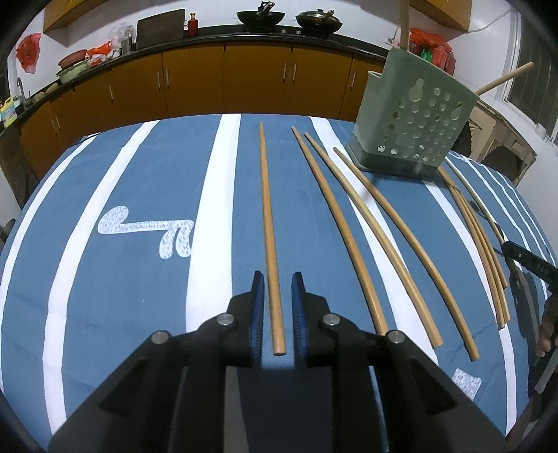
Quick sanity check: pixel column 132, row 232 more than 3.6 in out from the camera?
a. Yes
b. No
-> a. Yes
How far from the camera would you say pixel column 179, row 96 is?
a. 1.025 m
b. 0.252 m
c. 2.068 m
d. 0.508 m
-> a. 1.025 m
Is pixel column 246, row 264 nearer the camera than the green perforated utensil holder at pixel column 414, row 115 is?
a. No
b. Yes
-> b. Yes
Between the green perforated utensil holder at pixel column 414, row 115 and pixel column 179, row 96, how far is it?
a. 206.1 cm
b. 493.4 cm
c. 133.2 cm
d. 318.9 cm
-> c. 133.2 cm
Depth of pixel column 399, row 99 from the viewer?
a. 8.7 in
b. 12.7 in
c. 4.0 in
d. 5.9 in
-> d. 5.9 in
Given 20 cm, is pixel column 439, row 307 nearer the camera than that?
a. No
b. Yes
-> b. Yes
